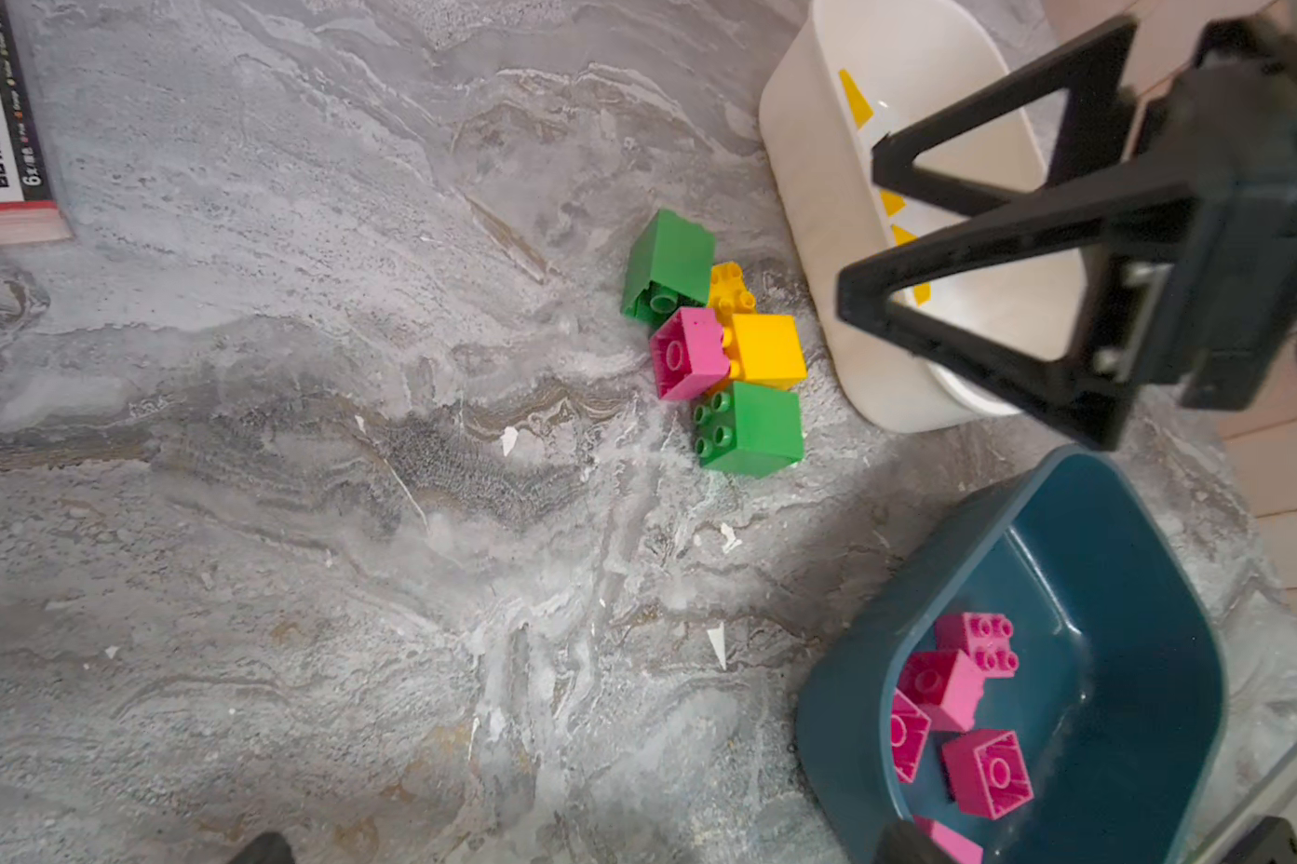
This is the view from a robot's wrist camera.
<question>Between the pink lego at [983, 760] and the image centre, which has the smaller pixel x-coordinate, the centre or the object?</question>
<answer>The centre</answer>
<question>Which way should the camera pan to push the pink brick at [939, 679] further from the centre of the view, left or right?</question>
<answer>Left</answer>
